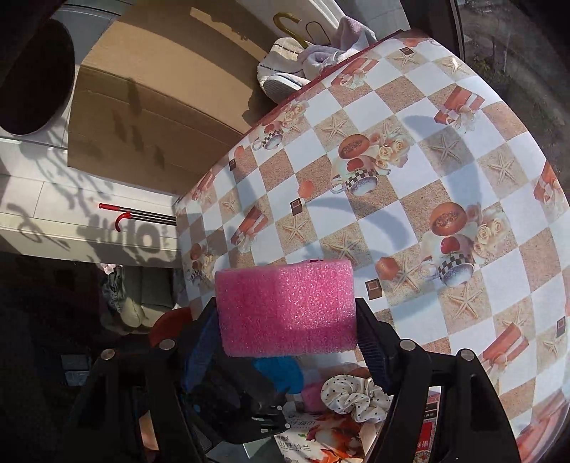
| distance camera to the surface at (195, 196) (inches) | 21.0 |
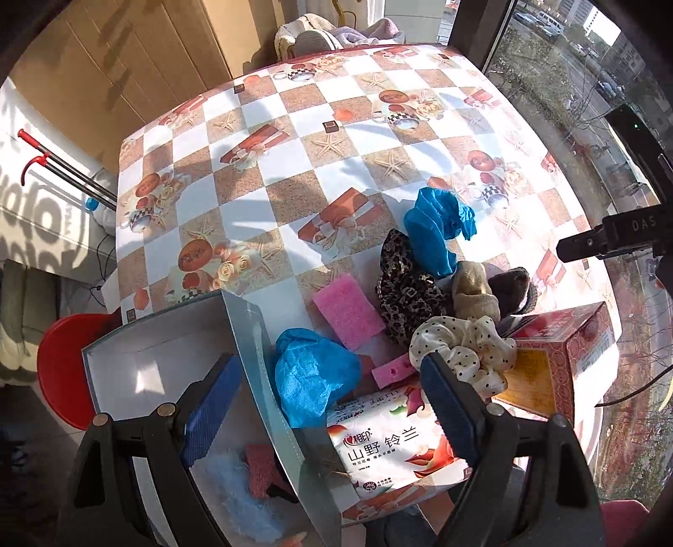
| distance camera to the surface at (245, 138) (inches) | 12.8 |
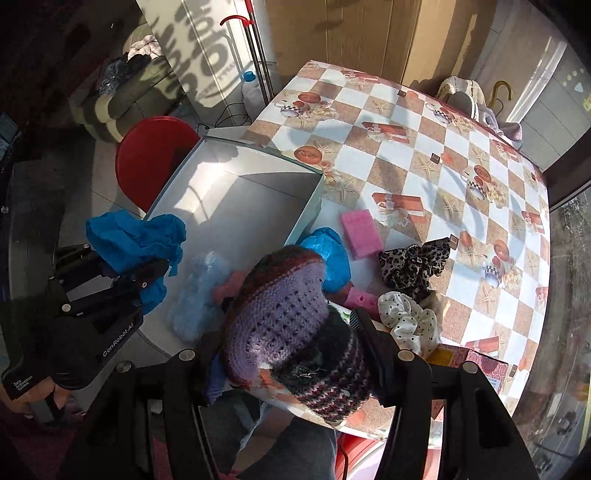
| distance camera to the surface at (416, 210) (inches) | 13.7 |
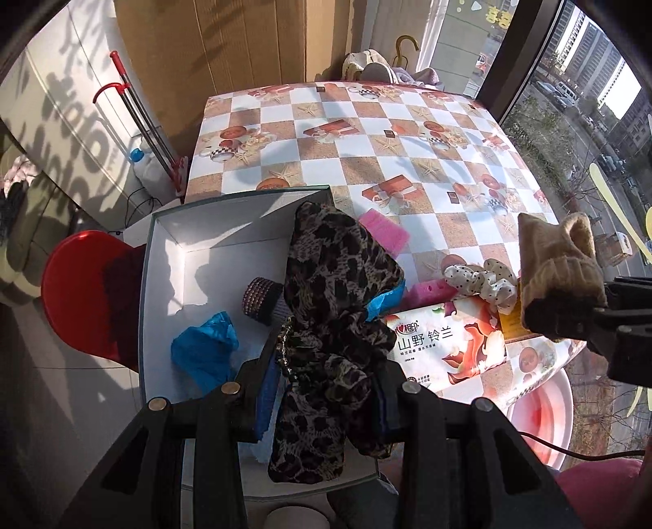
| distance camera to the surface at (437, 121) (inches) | 17.8 |
